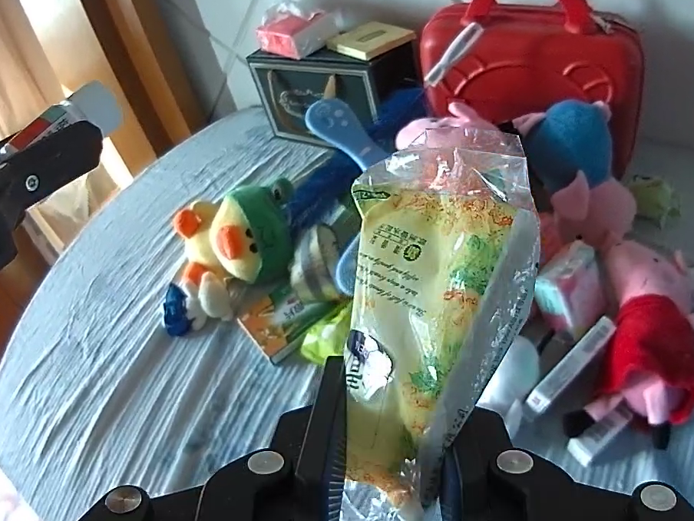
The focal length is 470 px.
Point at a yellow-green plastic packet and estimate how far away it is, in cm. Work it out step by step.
Location: (437, 284)
Opposite edges: (347, 339), (508, 348)
Apparent span = sqrt((508 - 347)^2 + (348 - 339)^2) = 161 px
Actual span ≈ 3.3 cm
Distance = focal length * actual span / apparent span = 470 * 3.3 / 161 = 9.6 cm
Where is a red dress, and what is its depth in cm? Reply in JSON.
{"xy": [649, 338], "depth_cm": 35.2}
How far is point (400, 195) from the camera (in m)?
0.099
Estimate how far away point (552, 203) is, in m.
0.451
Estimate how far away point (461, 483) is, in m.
0.075
